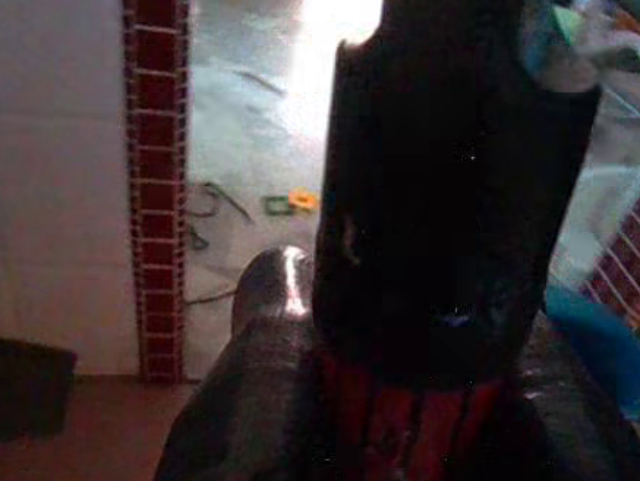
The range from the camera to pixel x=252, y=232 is 140 centimetres.
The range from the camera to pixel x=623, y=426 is 6 centimetres.
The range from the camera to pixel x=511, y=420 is 6 centimetres.
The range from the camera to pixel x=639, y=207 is 114 centimetres.
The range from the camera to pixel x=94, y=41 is 67 centimetres.
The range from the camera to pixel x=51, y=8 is 65 centimetres.
